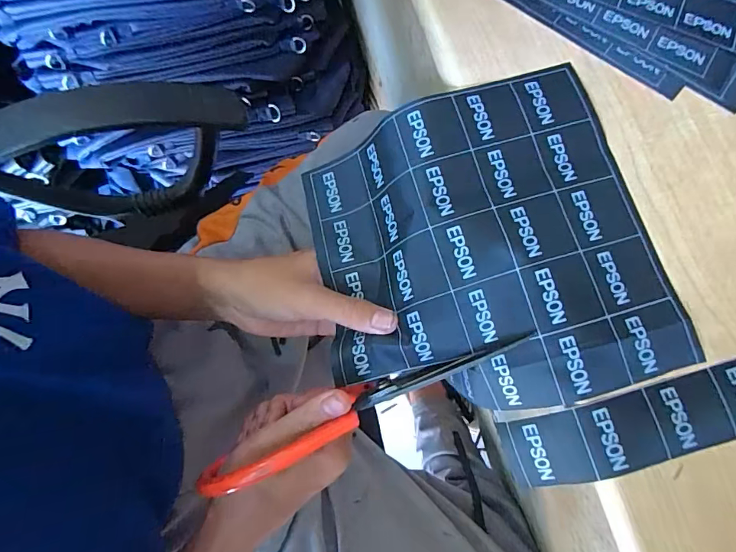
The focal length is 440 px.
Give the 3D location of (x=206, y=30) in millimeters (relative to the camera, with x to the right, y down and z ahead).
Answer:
(-224, -345, 635)

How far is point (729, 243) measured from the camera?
24.6 cm

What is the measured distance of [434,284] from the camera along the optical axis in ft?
0.847

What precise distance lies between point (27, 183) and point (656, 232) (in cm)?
62.6

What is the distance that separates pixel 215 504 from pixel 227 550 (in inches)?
1.11

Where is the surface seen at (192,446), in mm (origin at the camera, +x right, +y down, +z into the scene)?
(-142, 140, 372)

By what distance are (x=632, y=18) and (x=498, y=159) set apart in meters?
0.146

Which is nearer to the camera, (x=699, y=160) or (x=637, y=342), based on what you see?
(x=637, y=342)

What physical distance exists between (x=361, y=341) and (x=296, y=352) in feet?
0.685

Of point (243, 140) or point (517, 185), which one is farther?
point (243, 140)

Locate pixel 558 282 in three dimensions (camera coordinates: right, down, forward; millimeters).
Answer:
(110, 4, 243)

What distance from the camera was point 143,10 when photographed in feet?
1.893

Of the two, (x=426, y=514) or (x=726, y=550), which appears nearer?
(x=726, y=550)

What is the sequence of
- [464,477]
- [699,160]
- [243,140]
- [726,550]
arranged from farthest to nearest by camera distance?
[243,140] > [464,477] > [699,160] > [726,550]

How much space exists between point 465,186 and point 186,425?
0.979 feet

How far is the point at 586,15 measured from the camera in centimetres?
28.9

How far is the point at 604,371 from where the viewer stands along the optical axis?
0.233 metres

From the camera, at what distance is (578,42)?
28.7 cm

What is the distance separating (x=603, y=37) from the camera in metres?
0.286

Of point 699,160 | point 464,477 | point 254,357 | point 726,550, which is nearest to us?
point 726,550

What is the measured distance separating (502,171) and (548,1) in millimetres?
136

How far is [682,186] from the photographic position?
25.7 centimetres

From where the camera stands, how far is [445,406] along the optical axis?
0.770m
